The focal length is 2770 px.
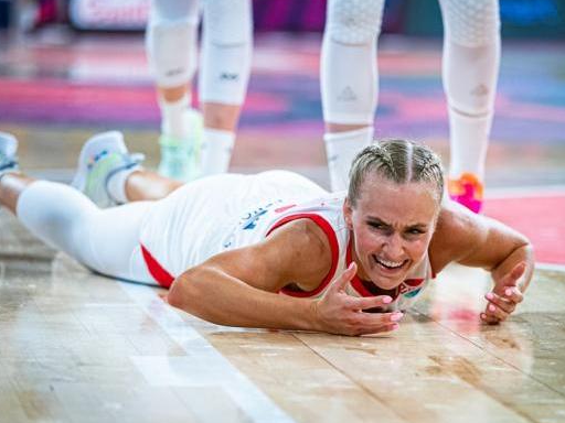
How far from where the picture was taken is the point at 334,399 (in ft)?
19.2

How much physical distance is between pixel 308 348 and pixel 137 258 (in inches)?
67.5

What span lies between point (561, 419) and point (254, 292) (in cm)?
139

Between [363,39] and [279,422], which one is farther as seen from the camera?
[363,39]

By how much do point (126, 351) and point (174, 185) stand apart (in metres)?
2.72

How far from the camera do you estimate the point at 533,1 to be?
34.2m

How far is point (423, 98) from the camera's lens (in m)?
21.9

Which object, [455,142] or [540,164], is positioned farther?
[540,164]

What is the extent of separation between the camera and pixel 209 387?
19.8 ft

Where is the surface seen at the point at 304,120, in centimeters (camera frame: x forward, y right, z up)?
(1883, 15, 62)

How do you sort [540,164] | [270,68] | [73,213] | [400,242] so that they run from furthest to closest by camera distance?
[270,68] → [540,164] → [73,213] → [400,242]

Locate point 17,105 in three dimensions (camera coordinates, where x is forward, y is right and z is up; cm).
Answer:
(1906, -183, 73)

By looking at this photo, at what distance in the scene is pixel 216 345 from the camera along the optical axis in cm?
680

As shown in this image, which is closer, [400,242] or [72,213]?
[400,242]

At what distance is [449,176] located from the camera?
10.0 m

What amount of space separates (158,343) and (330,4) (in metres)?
3.04

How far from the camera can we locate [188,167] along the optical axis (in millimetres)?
11744

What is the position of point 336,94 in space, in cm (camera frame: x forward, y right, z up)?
(970, 19, 41)

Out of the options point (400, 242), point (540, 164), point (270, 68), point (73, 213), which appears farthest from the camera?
point (270, 68)

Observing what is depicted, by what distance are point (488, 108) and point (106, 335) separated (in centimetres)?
325

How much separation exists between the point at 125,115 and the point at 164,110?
6.63 m

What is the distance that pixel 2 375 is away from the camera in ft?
20.0

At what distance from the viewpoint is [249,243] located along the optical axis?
740 cm
